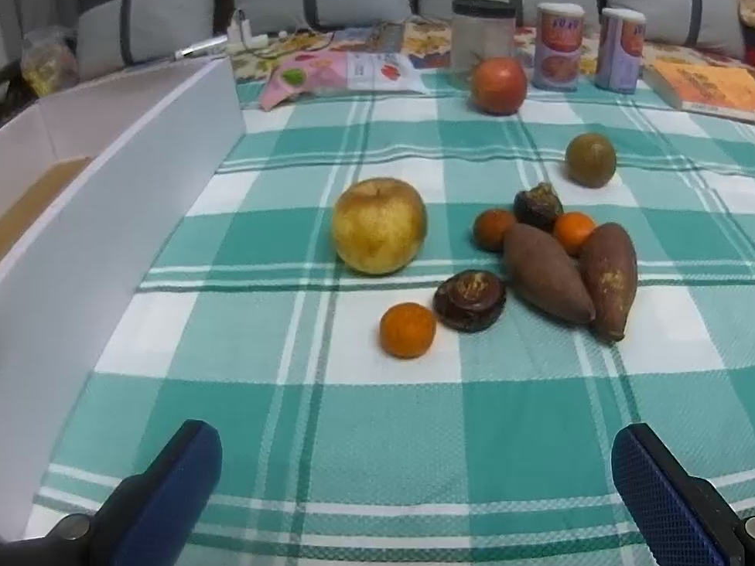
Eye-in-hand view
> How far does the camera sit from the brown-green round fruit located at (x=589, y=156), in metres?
Roughly 0.384 metres
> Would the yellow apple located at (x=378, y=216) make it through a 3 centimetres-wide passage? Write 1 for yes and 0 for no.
0
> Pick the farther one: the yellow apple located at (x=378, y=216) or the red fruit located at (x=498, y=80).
The red fruit
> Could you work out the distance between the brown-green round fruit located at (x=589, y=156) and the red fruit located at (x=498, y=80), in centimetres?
Roughly 16.6 centimetres
